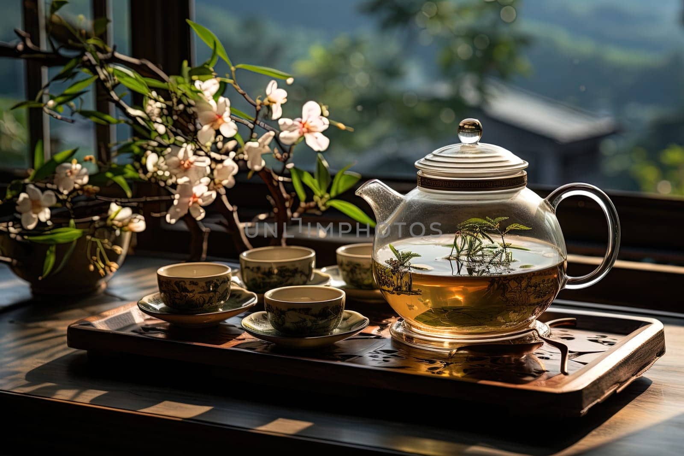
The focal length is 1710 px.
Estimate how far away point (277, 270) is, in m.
1.416
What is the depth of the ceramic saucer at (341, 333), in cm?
128.6
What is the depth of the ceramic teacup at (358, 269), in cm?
142.8
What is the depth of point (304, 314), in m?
1.273
